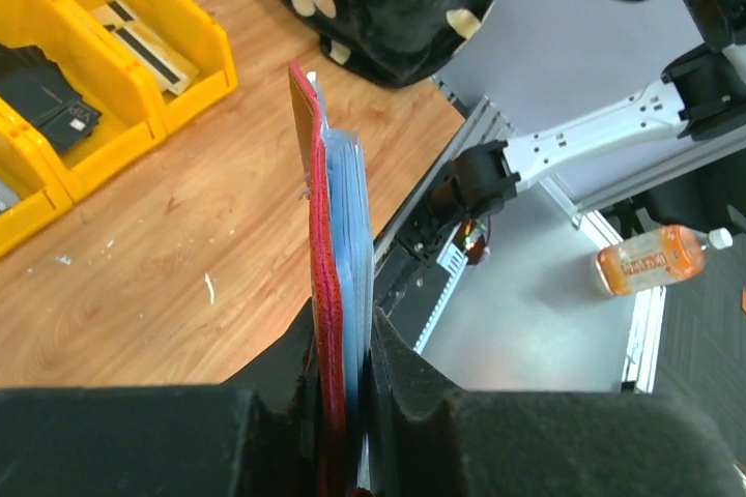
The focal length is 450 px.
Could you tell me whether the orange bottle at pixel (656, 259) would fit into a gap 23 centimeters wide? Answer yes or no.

yes

